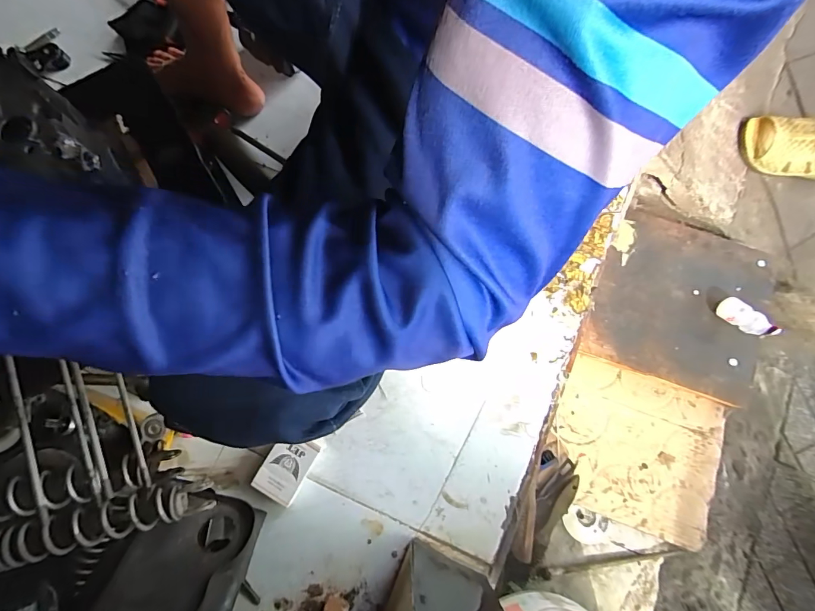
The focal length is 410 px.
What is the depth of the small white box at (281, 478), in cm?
55.4
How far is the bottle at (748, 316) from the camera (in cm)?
67.9
